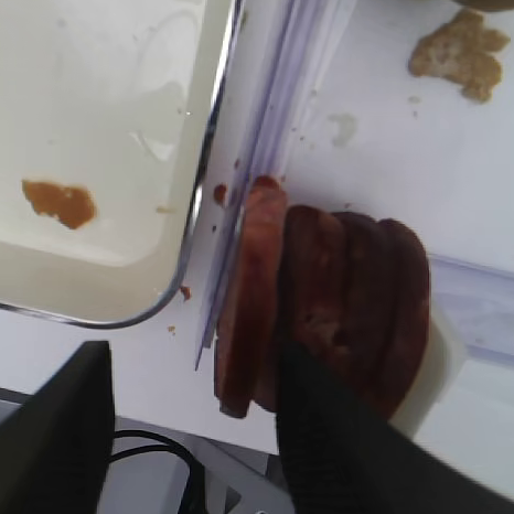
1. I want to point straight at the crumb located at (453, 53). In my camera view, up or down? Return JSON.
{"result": "up"}
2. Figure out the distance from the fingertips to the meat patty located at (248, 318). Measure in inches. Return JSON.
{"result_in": 0.7}
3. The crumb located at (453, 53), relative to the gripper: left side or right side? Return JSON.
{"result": "right"}
